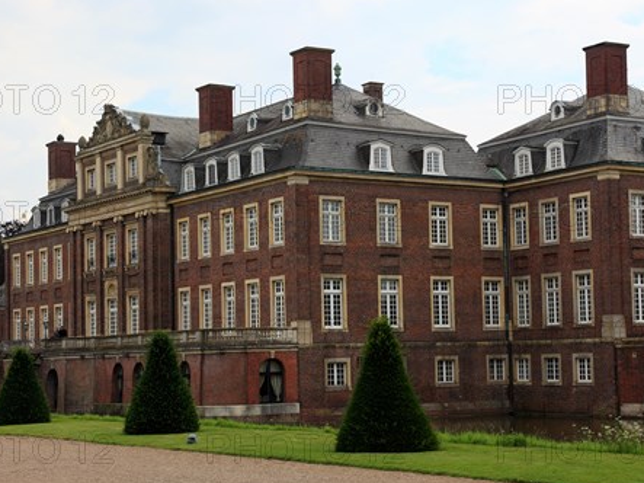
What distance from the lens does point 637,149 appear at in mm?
43632

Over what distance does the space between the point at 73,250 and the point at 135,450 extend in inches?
1248

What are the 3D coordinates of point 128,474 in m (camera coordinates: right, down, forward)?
(-2.81, 3.39, 20.32)

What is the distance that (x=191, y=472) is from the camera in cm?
2051

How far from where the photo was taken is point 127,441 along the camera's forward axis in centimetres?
2730

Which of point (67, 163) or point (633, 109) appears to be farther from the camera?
point (67, 163)

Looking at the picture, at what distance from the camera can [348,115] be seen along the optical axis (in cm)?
4563

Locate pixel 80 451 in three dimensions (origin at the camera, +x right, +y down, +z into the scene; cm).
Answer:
(-432, 376, 2508)

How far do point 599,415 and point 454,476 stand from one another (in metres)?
23.7

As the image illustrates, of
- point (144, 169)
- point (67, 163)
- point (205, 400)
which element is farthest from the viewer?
point (67, 163)

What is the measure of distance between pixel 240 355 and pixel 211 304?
6220 mm

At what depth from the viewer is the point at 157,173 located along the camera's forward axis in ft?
164

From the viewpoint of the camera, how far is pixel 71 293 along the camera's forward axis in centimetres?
5653

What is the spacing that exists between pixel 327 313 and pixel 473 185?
6.84 meters

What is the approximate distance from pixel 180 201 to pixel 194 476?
29957 mm

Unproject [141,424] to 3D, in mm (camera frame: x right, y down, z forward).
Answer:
(-3769, 3815, 29274)

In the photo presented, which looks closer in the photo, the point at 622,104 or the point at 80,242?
the point at 622,104

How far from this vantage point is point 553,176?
44.3 metres

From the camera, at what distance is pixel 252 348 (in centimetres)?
4170

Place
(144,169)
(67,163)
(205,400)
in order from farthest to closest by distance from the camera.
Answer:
(67,163), (144,169), (205,400)

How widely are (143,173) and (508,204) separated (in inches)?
525

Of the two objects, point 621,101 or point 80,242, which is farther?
point 80,242

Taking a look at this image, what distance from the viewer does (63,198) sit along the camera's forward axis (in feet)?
201
